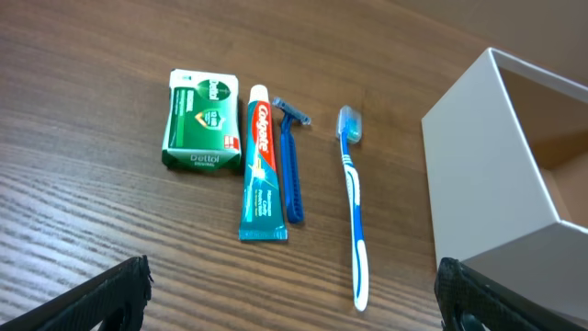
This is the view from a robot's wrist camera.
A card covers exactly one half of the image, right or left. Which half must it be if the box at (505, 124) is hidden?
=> Right
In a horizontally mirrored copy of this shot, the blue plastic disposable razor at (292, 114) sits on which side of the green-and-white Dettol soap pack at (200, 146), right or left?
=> Left
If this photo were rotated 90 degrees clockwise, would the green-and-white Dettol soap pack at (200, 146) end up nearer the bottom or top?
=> Top
